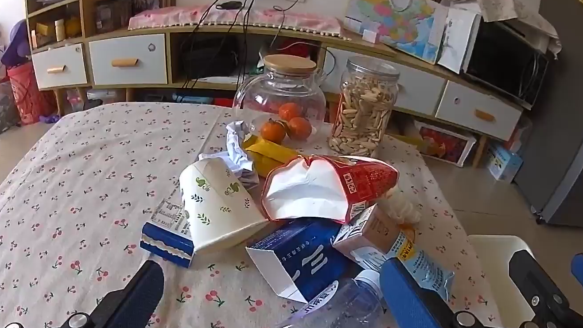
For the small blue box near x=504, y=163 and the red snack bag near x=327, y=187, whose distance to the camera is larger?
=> The small blue box, by depth.
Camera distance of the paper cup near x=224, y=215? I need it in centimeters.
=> 24.3 cm, roughly.
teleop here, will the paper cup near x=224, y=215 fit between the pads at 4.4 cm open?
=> no
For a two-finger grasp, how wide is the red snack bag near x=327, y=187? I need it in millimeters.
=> Best guess: 54 mm.
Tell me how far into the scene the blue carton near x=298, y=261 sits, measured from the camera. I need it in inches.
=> 8.7 in, roughly.
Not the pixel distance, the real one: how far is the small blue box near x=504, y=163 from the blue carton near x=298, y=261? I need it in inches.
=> 54.9 in
